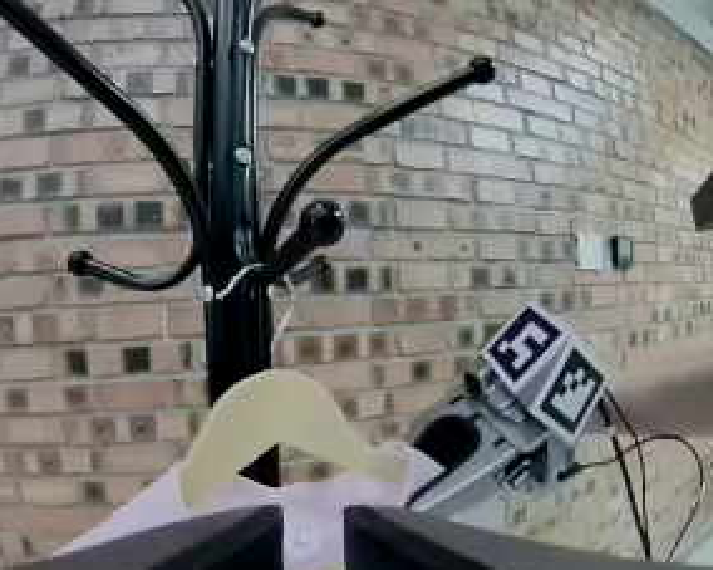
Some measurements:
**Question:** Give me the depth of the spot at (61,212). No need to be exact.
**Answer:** 54 cm.

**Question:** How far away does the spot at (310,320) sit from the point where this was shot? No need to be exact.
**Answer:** 70 cm.

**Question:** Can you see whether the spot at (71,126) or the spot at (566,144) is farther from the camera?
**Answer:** The spot at (566,144).

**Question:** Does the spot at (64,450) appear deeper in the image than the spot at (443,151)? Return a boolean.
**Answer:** False

